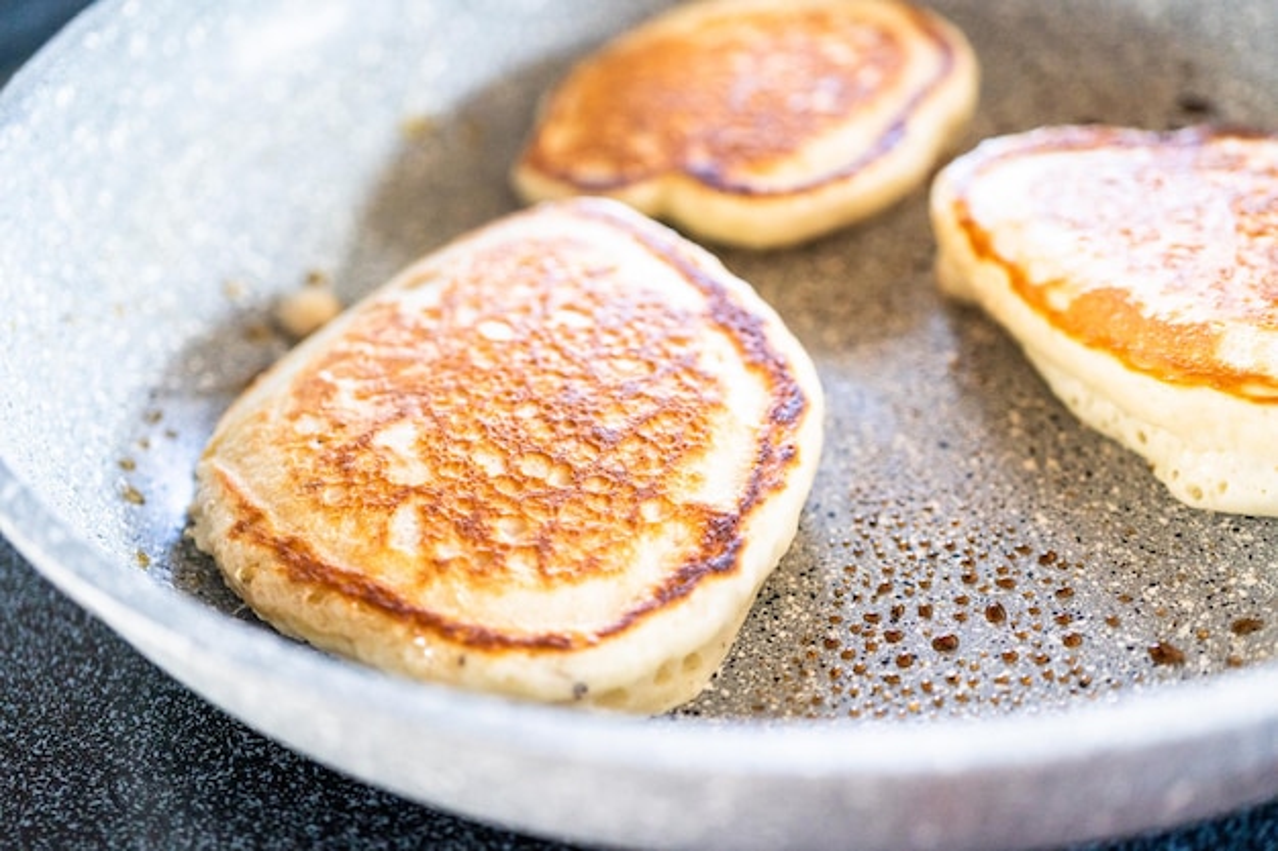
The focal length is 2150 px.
Input: How wide must the gripper open to fit around the pancake at (523, 464)?
[1] 10.0 cm
[2] 39.3 cm
[3] 77.8 cm
[4] 19.8 cm
Output: [1]
Input: How far away from the viewer does the pancake at (523, 464) sit?
[1] 33.6 cm
[2] 9.6 cm
[3] 63.1 cm
[4] 17.9 cm
Output: [1]
